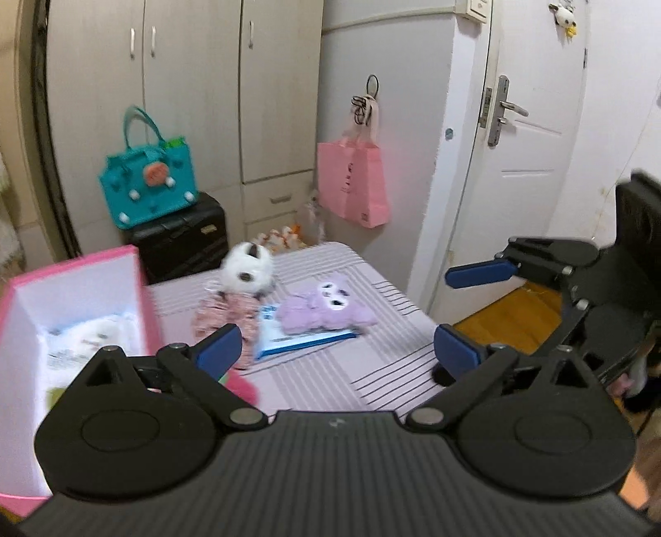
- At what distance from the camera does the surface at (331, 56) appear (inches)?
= 43.1
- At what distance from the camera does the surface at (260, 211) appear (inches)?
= 52.0
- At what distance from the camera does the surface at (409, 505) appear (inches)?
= 1.4
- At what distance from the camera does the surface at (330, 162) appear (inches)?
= 43.4
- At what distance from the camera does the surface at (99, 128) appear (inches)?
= 29.0
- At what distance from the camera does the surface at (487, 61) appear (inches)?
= 26.4
